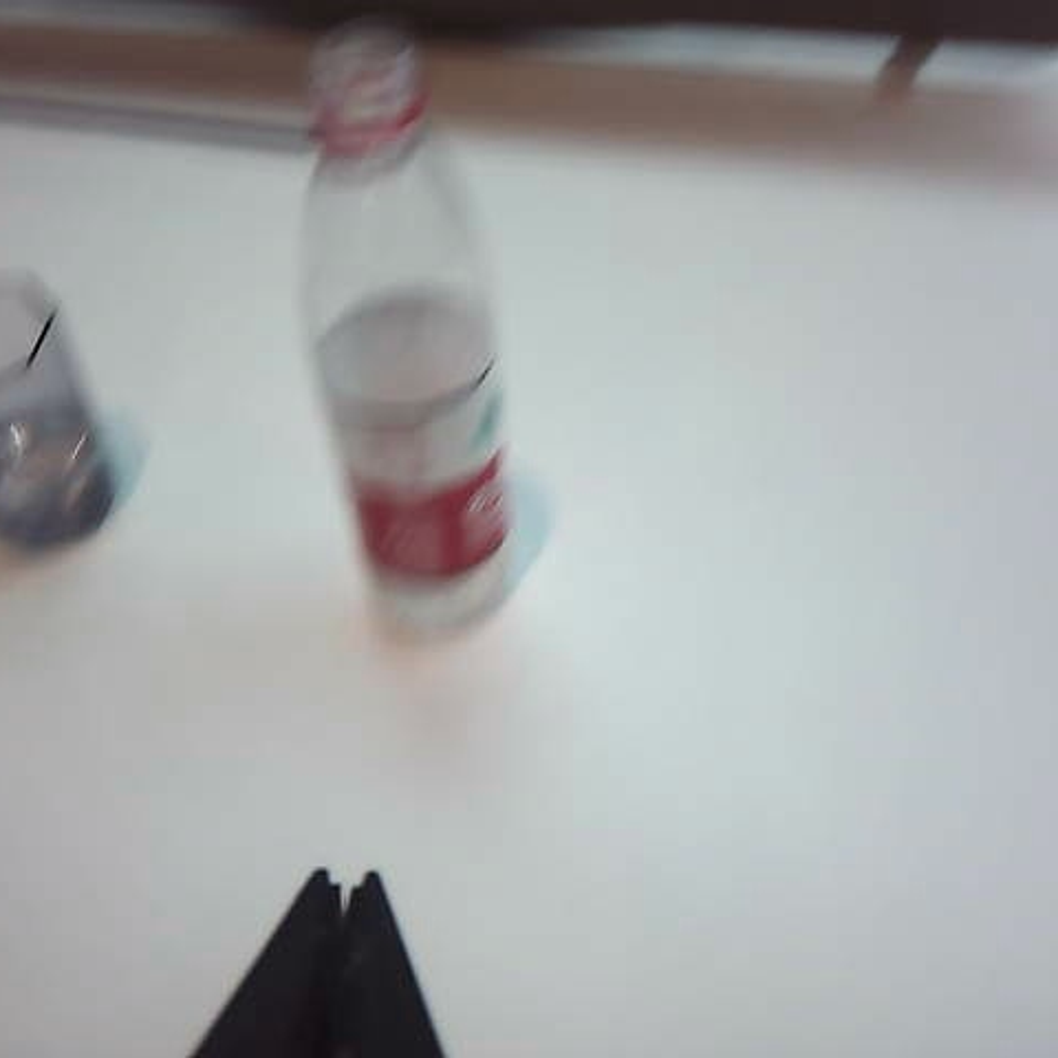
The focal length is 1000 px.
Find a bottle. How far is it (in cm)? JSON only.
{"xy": [395, 276], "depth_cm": 30.3}
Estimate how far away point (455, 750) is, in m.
0.394
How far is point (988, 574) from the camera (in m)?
0.416
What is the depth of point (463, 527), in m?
0.379
